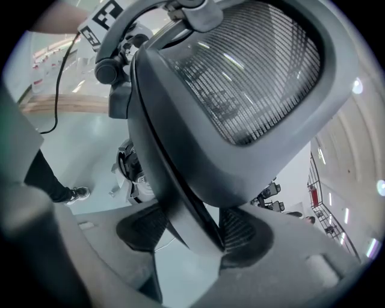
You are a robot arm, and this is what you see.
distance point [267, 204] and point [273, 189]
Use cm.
50.4 centimeters
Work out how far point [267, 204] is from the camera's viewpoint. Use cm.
220.1 centimeters
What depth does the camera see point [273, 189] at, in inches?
87.8 inches
